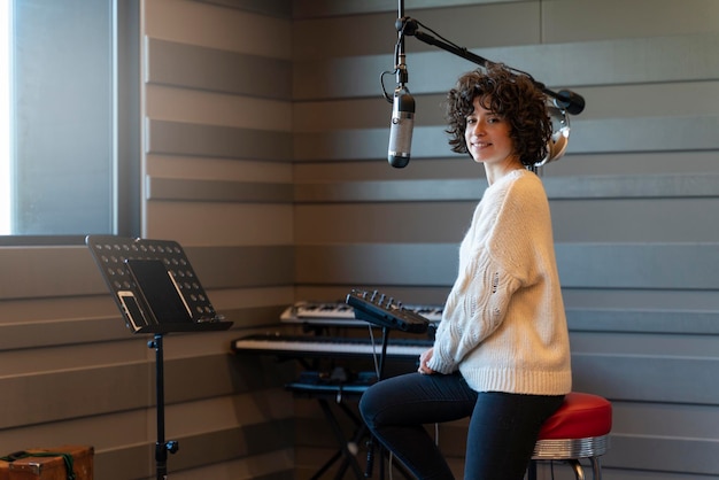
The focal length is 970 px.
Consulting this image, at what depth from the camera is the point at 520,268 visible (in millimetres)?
2627

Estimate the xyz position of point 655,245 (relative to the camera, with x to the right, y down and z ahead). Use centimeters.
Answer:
(126, 2, 412)

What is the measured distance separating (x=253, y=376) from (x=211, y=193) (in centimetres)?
88

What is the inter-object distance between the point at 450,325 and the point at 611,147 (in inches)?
71.5

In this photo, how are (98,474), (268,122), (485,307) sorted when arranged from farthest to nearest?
1. (268,122)
2. (98,474)
3. (485,307)

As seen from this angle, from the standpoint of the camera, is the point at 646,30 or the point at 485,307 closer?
the point at 485,307

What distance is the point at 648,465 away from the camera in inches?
162

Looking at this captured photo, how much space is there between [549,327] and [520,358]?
0.39 feet

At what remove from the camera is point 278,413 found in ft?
15.3

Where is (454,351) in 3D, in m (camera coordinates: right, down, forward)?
(0.27, 0.32, 2.75)

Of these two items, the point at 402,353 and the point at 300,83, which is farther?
the point at 300,83

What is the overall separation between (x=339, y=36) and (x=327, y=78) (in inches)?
8.4

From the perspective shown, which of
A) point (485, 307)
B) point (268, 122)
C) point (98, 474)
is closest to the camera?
point (485, 307)

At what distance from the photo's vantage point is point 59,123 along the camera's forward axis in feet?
13.0

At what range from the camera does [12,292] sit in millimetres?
3627

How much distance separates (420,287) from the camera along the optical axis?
14.8ft

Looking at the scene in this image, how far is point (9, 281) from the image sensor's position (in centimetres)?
362

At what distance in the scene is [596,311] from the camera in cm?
418

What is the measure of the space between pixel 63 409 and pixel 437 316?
5.09 feet

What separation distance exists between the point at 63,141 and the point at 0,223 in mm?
439

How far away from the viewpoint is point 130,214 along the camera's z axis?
413 cm

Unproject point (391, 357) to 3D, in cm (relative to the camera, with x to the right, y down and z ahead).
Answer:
(13, 48, 395)

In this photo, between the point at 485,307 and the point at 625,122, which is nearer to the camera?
the point at 485,307
